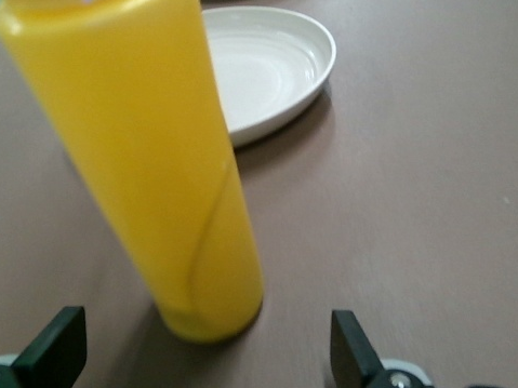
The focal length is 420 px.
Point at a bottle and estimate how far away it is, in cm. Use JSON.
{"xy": [98, 21], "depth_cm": 8.1}
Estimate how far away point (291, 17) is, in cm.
34.4
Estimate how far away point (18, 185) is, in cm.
27.0
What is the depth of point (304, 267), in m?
0.187
